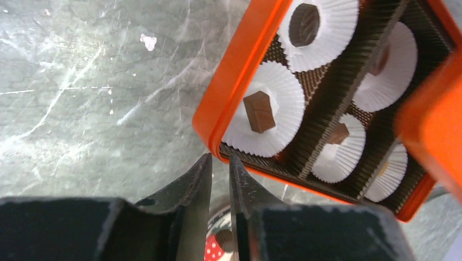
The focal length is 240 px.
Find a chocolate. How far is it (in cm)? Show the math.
Location: (257, 104)
Opposite edges: (254, 94), (265, 130)
Size in the image = √((265 − 254)² + (130 − 94)²) = 38 px
Real size ≈ 3.5 cm
Distance from the camera = focal length × real size / size in the image = 240 × 3.5 / 38 = 22.1 cm
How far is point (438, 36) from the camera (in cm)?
23.1
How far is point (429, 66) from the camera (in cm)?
25.5
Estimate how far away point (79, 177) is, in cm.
19.1
